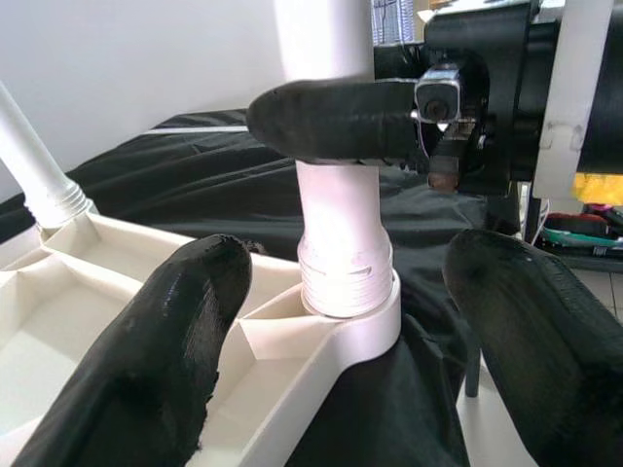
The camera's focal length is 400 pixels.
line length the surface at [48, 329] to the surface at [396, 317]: 22.8 centimetres
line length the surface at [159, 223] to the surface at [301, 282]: 20.6 centimetres
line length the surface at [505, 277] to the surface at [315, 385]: 13.5 centimetres
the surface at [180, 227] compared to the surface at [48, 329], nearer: the surface at [48, 329]
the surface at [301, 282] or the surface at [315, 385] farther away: the surface at [301, 282]
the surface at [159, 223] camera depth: 38.3 centimetres
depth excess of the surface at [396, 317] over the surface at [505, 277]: 14.0 centimetres
